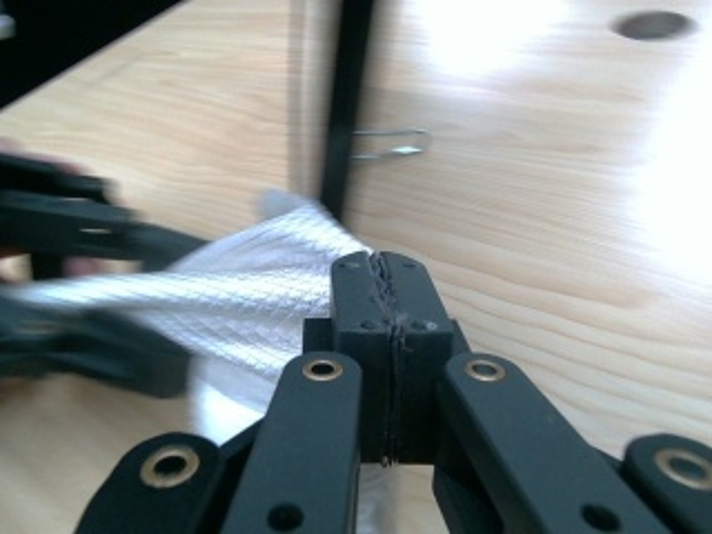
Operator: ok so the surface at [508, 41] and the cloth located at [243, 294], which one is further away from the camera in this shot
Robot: the surface at [508, 41]
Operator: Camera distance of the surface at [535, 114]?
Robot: 12.5 in
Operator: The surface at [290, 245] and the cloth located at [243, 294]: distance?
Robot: 0.9 in
